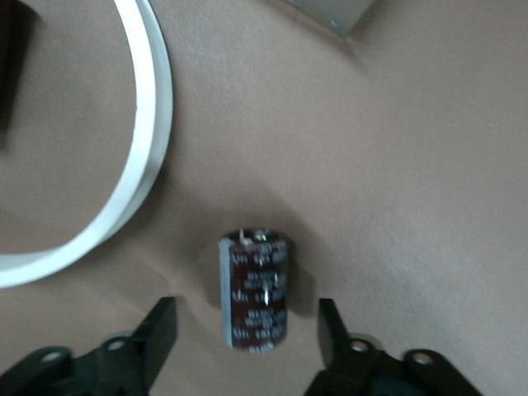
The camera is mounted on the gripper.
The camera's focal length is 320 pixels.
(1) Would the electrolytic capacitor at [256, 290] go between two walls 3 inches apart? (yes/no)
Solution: yes
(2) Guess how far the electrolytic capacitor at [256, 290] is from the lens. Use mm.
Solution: around 130 millimeters
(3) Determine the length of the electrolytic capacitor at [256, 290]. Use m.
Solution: around 0.053 meters
